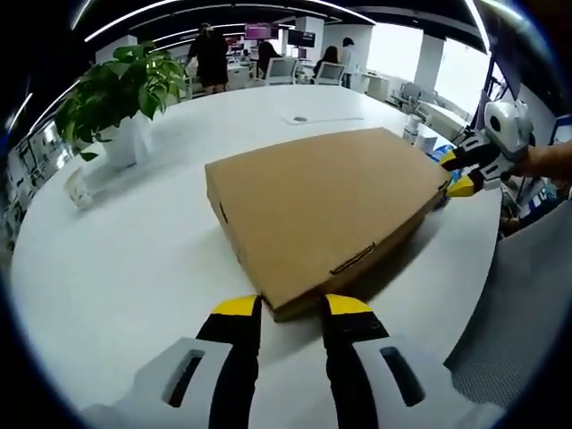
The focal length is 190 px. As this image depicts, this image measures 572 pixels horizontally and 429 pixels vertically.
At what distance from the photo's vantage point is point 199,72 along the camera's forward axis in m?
1.78

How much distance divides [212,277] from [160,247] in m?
0.09

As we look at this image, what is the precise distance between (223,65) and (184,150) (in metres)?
2.49

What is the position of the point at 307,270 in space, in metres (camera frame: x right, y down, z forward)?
(0.008, 0.034, 0.108)

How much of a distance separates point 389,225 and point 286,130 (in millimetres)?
396

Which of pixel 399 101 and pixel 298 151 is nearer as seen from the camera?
pixel 298 151

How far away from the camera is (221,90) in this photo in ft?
7.04

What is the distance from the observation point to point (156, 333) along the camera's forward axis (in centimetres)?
13.4

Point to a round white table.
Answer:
(116, 268)

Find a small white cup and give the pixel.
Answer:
[79,189]

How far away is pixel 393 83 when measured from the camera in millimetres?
3647

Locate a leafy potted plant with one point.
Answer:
[121,94]

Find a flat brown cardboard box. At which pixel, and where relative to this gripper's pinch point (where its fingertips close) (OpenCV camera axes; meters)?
(321, 214), offset (0.023, -0.049, 0.011)

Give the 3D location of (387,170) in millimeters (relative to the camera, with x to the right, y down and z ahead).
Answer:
(102, -46, 183)

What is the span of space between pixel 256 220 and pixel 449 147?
56.7cm

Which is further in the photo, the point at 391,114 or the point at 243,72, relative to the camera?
the point at 243,72

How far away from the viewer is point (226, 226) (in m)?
0.14

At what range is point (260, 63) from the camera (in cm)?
204.1

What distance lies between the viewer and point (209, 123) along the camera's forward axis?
0.48m

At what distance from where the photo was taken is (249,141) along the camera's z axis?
0.40 meters

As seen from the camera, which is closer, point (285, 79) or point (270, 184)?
point (270, 184)
